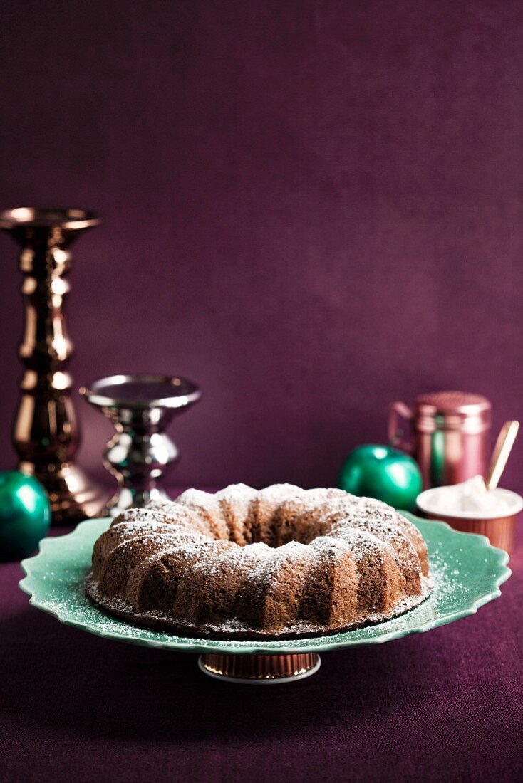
What is the depth value of the green cake stand?
A: 2.40 metres
B: 1.12 metres
B
What's the range from the camera to the silver candle holder?
A: 2.77 metres
B: 5.39 metres
C: 1.42 metres
C
Estimate the camera's range to the surface at [315, 1].
A: 1.48 metres
B: 3.68 metres
C: 2.34 metres
A
How do the surface at [127, 598] and the shaker perforated lid compare, which is closer to the camera?
A: the surface at [127, 598]
B: the shaker perforated lid
A
the depth at the green apple at [382, 475]?
A: 0.68 metres
B: 0.33 metres
C: 1.38 metres
D: 2.81 metres
C
Which sits further from the lens, the bundt cake or the copper shaker?
A: the bundt cake
B: the copper shaker
B
